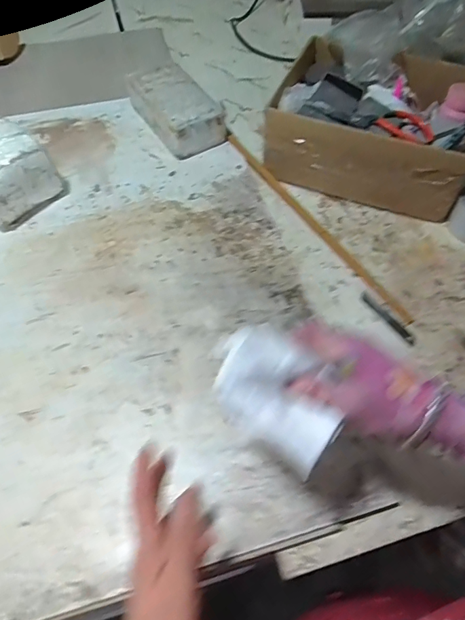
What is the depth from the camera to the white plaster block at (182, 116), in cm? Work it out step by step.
Edge pixels: (142, 70), (208, 149)
True span parallel to the image plane: about 18.9 cm
Span in pixels = sqrt((208 - 142)^2 + (149 - 70)^2) = 103 px
Focal length: about 430 px
Depth = focal length * true span / span in pixels = 430 * 18.9 / 103 = 78.9 cm
